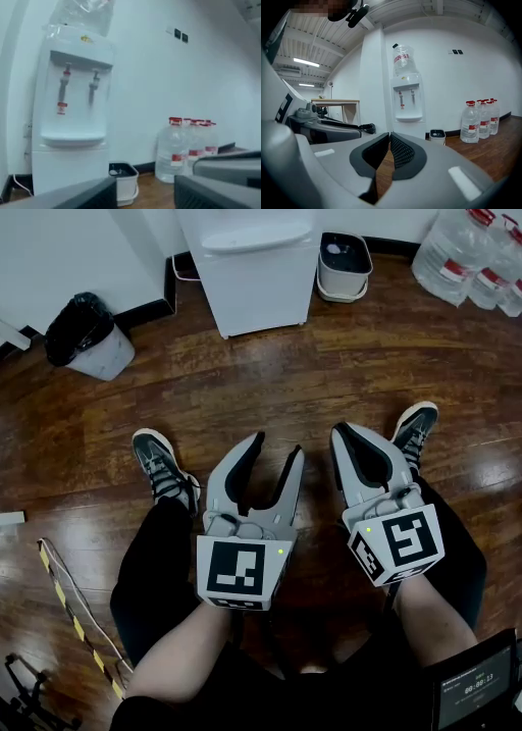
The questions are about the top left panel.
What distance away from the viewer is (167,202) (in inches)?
29.78

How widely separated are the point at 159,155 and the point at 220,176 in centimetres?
107.4

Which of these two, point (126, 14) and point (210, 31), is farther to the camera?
point (210, 31)

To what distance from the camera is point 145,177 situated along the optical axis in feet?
3.520

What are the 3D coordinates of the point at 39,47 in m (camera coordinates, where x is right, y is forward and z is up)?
(-0.527, 0.738, 0.329)

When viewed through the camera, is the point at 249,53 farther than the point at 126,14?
Yes

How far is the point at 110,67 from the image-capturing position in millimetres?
564

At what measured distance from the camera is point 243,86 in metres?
2.331

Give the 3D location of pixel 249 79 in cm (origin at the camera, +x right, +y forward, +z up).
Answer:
(249.7, 252.3, 52.3)

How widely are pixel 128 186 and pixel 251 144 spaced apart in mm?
3545

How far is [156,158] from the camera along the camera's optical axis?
1139mm

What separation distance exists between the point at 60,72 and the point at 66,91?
6.8 cm

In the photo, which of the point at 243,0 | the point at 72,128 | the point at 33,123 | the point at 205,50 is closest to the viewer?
the point at 33,123

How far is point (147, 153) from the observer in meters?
1.174

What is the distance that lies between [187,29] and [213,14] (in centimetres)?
86.0

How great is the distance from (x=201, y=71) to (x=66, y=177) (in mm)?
1628

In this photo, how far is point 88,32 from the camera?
49.4cm

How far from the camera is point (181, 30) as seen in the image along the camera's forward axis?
4.526 ft

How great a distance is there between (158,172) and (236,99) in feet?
6.625

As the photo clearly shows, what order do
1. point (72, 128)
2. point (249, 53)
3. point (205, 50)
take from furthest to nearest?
1. point (249, 53)
2. point (205, 50)
3. point (72, 128)

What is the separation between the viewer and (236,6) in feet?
7.668

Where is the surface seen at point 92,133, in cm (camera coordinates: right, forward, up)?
(-14.5, 55.0, -11.1)

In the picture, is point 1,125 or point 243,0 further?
point 243,0
